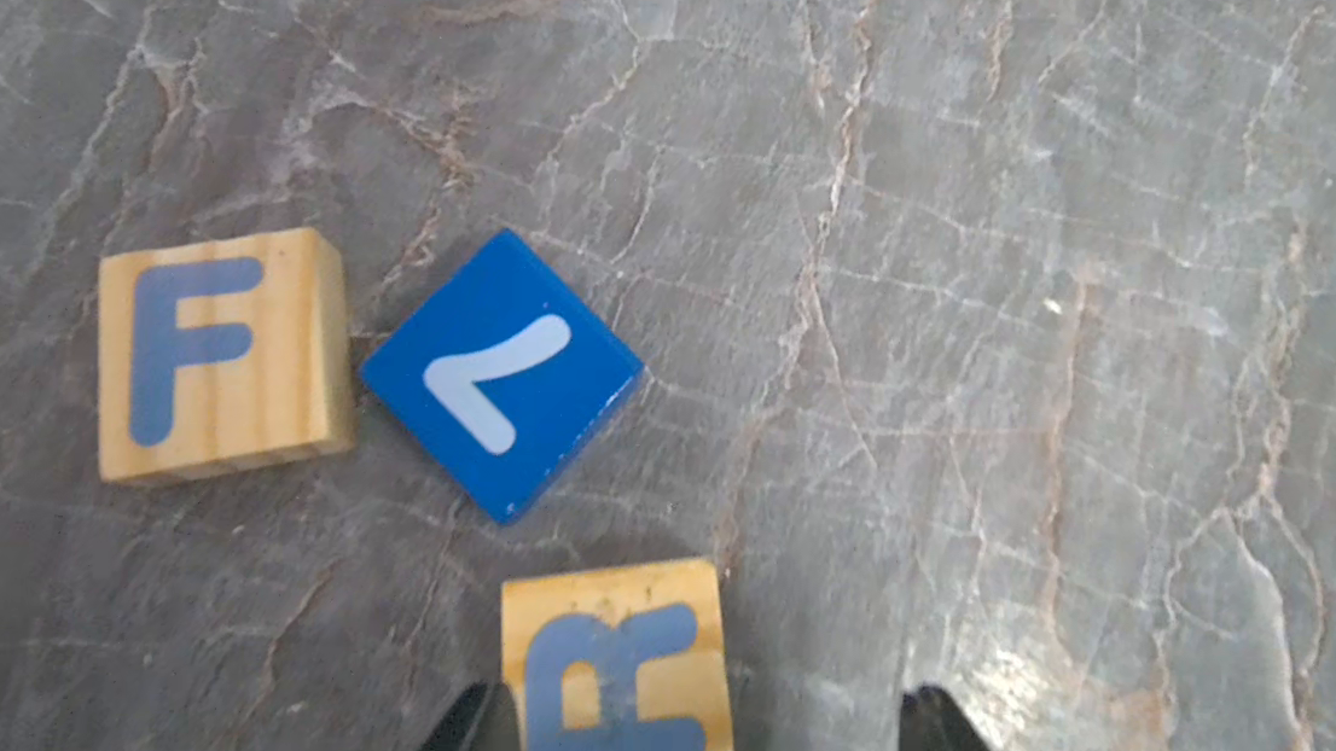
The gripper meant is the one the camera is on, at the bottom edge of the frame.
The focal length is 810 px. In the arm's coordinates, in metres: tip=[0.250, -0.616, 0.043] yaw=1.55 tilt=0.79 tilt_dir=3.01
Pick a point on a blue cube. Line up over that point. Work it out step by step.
Blue cube: pixel (501, 371)
Going straight down, the gripper lands at: (690, 715)
Gap right in the image ≈ -0.028 m
Gap up in the image ≈ 0.042 m
Image right, in the arm's axes = (cos(yaw), sin(yaw)) = (cos(1.55), sin(1.55)) = (0.021, 1.000)
Image up, in the arm's axes = (-sin(yaw), cos(yaw)) = (-1.000, 0.021)
Move = gap right × image right + gap up × image up = -0.028 × (0.021, 1.000) + 0.042 × (-1.000, 0.021) = (-0.043, -0.027) m
Target = tip + move = (0.250, -0.616) + (-0.043, -0.027) = (0.207, -0.643) m
Length of the move = √((-0.043)² + (-0.027)²) = 0.051 m
Already lined up (within 0.02 m)? 0.051 ≥ 0.02, so no
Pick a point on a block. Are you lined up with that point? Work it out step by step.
Block: pixel (614, 638)
Going straight down, the gripper lands at: (690, 715)
Gap right in the image ≈ -0.011 m
Gap up in the image ≈ 0.009 m
Image right, in the arm's axes = (cos(yaw), sin(yaw)) = (cos(1.55), sin(1.55)) = (0.021, 1.000)
Image up, in the arm's axes = (-sin(yaw), cos(yaw)) = (-1.000, 0.021)
Move = gap right × image right + gap up × image up = -0.011 × (0.021, 1.000) + 0.009 × (-1.000, 0.021) = (-0.009, -0.011) m
Target = tip + move = (0.250, -0.616) + (-0.009, -0.011) = (0.241, -0.627) m
Length of the move = √((-0.009)² + (-0.011)²) = 0.014 m
Lined up (within 0.02 m)? 0.014 < 0.02, so yes
